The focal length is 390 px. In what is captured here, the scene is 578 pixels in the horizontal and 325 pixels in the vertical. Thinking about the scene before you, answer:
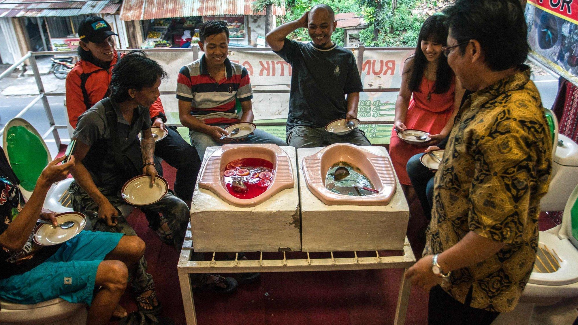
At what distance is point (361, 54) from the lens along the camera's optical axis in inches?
149

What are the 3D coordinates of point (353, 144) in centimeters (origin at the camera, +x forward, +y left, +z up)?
(255, -42, 12)

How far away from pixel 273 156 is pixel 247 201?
1.65 feet

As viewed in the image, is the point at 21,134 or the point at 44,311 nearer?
the point at 44,311

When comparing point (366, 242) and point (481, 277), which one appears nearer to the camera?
point (481, 277)

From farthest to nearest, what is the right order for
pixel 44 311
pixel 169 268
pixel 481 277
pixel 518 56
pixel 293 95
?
pixel 293 95 > pixel 169 268 > pixel 44 311 > pixel 481 277 > pixel 518 56

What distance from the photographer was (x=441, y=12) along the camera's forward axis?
55.8 inches

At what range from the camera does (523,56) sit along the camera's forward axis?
1.18 meters

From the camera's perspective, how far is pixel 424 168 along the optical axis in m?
2.71

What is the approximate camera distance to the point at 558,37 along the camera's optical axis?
301 cm

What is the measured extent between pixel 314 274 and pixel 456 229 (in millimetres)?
1447

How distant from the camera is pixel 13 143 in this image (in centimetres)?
246

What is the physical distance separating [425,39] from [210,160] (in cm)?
180

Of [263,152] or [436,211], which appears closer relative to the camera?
[436,211]

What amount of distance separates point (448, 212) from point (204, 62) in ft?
7.59

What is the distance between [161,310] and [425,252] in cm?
162

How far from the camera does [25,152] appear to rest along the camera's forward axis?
2.54 meters

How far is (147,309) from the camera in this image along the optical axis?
2.29 metres

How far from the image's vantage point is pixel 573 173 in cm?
258

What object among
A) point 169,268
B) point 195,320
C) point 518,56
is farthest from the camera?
point 169,268

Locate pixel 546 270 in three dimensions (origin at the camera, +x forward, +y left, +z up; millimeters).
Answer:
(2046, -1366, -572)

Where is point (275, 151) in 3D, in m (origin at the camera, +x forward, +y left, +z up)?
(2.35, 0.08, 0.06)

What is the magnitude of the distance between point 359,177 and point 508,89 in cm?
117
